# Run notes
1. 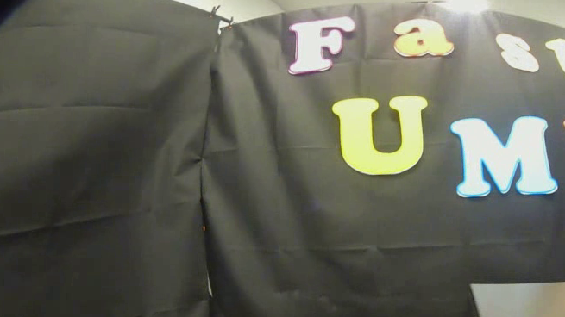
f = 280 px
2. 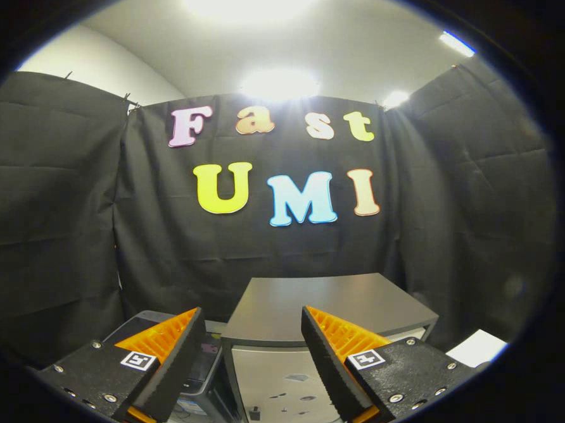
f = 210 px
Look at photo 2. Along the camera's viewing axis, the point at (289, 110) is 1190 mm out.
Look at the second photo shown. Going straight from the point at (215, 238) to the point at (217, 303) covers 406 mm.
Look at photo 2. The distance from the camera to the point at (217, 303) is 965 mm.
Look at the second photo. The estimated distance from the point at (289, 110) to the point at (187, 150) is 700 mm.
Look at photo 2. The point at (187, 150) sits 1094 mm from the camera.
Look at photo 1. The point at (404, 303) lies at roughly 742 mm from the camera.
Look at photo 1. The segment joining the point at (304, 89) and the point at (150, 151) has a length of 608 mm.
